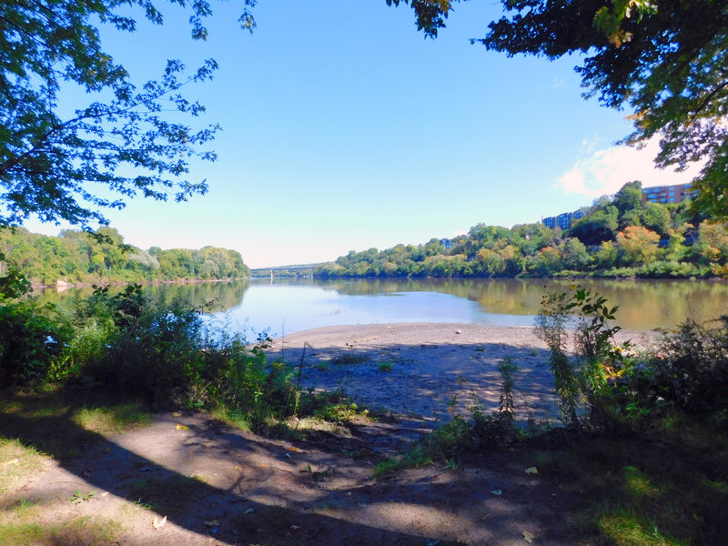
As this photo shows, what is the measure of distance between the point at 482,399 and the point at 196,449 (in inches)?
222

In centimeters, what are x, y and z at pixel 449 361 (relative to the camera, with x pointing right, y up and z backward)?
(275, -287, -1162)

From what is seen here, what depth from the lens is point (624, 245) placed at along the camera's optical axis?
70.6 m

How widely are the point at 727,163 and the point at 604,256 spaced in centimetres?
8084

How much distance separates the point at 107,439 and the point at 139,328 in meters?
1.89

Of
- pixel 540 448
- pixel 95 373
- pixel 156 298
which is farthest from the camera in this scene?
pixel 156 298

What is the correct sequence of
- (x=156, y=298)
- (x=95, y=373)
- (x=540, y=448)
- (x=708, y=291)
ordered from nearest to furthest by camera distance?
(x=540, y=448), (x=95, y=373), (x=156, y=298), (x=708, y=291)

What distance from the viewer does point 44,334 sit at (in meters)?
4.99

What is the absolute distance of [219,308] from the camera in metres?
8.98

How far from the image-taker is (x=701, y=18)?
4793 mm

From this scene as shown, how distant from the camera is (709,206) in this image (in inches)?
261

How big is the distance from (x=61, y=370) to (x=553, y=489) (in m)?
6.09

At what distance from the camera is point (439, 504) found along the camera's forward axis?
9.78ft

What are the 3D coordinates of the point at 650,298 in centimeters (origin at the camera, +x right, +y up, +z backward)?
(2791, -244, -3509)

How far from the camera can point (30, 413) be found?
4234mm

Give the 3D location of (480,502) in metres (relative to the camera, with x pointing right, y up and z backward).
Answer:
(0.96, -1.88, -2.95)

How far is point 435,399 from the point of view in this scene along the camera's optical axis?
7.78 meters

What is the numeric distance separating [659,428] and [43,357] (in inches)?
293

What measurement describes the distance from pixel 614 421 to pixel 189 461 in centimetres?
451

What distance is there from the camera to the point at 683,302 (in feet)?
93.8

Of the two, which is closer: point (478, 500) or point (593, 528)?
point (593, 528)

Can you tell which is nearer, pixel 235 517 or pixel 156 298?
pixel 235 517

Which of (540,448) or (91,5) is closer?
(540,448)
